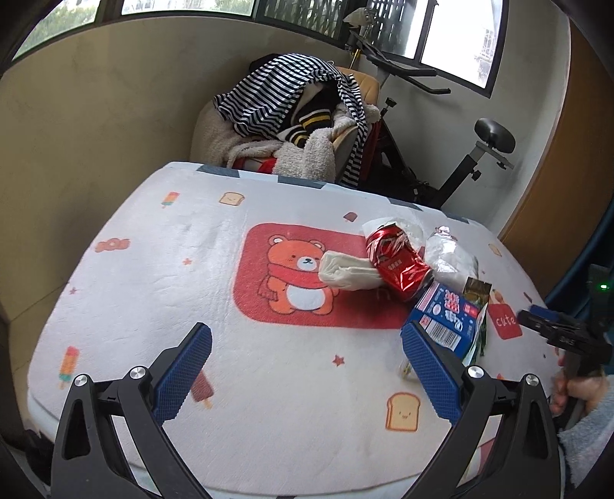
<question>How far is it from the point at (368,160) over to the white tablecloth seen at (153,276)?</question>
<answer>Roughly 35.7 inches in a straight line.</answer>
<question>How far is it from the point at (250,114) over to the blue carton seen at (447,316)?</question>
<answer>Roughly 31.2 inches in a straight line.</answer>
<question>How far is it from the crumpled white plastic bag seen at (449,253) over to the folded white tissue pack seen at (347,270)?</question>
<answer>Roughly 7.5 inches in a straight line.</answer>
<question>How far is it from the point at (180,157) over to the crushed red can seen at (395,264)?</question>
<answer>Roughly 36.9 inches in a straight line.</answer>
<question>How far is it from the point at (167,378) over to the point at (175,344)?</question>
<answer>Roughly 6.4 inches in a straight line.</answer>
<question>How far is it from the point at (300,195) over to the point at (396,385)?</question>
<answer>Roughly 14.8 inches in a straight line.</answer>
<question>Which is at less depth: the crushed red can seen at (395,264) or the white tablecloth seen at (153,276)?</question>
<answer>Closer: the white tablecloth</answer>
